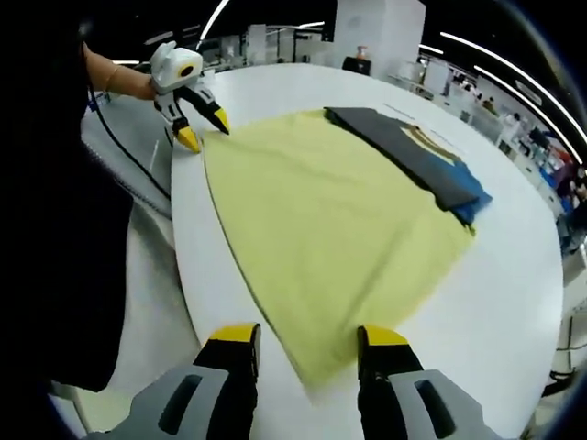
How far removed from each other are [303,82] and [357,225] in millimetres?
677

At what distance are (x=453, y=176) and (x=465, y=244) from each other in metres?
0.138

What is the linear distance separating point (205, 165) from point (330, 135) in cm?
18.8

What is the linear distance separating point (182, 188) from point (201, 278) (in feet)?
0.425

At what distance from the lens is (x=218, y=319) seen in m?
0.118

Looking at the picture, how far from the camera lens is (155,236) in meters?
0.165

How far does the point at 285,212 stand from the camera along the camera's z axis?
0.571ft

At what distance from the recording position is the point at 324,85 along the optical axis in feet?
1.777

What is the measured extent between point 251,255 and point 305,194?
81 millimetres

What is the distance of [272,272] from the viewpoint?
0.459 feet

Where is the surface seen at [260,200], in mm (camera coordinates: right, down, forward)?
(-43, -34, 183)

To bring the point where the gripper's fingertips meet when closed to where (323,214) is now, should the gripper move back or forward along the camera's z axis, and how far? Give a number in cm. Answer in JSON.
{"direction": "forward", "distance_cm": 4.6}

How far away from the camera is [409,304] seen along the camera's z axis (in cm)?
12.5

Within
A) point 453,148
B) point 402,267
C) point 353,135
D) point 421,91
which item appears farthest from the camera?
point 421,91

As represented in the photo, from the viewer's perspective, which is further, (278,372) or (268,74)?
(268,74)

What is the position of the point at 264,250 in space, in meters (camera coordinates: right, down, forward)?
(-0.032, 0.012, 0.151)

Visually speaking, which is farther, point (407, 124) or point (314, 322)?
point (407, 124)

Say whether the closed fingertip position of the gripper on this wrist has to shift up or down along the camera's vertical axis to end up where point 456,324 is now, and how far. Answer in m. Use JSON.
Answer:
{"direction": "down", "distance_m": 0.019}

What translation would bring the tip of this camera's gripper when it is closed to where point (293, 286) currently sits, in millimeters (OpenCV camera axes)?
(-19, -20, 6)

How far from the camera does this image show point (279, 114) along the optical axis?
32.4 cm

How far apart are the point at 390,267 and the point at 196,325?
153 millimetres

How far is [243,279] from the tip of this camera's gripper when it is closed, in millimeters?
62

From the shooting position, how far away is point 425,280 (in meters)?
0.137

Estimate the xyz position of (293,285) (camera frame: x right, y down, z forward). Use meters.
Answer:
(-0.008, 0.035, 0.134)

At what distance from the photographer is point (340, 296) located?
130 mm

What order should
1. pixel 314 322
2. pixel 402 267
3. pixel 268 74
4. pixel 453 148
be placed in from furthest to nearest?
1. pixel 268 74
2. pixel 453 148
3. pixel 402 267
4. pixel 314 322

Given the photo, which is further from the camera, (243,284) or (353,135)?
(353,135)
